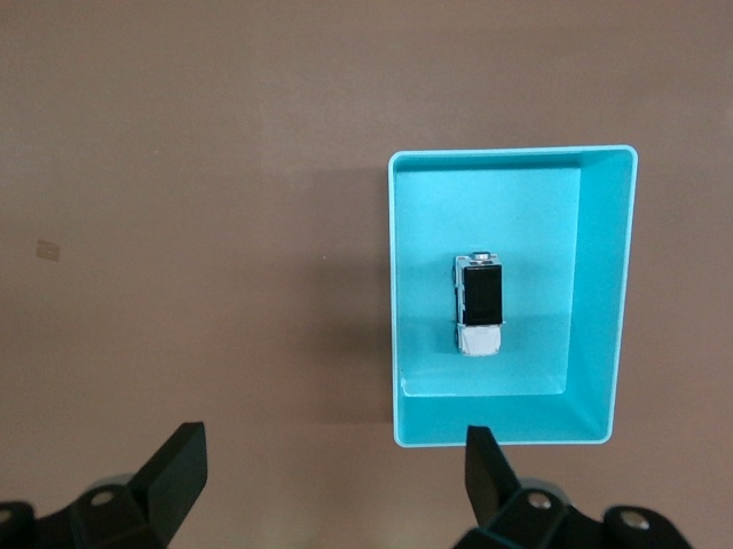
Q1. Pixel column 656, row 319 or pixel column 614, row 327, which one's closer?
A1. pixel column 614, row 327

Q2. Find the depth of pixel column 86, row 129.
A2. 0.528 m

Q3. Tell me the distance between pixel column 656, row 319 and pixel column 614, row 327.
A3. 0.145 m

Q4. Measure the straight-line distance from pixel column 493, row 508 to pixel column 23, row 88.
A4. 0.662 m

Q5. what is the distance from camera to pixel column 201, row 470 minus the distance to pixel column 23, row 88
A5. -0.375 m

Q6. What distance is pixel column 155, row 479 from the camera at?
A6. 0.115 m

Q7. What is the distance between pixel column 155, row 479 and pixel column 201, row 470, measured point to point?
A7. 0.032 m

